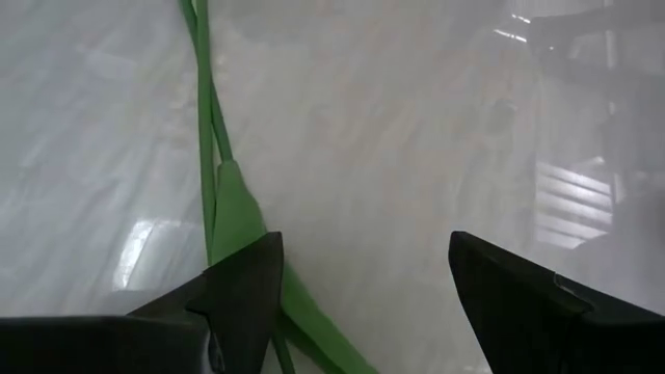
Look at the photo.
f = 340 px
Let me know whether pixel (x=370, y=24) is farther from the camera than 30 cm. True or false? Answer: false
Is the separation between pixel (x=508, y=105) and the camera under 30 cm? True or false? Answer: true
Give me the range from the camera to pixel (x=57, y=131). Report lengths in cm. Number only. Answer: 11.9
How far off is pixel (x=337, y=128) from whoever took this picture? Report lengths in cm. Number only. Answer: 15.0
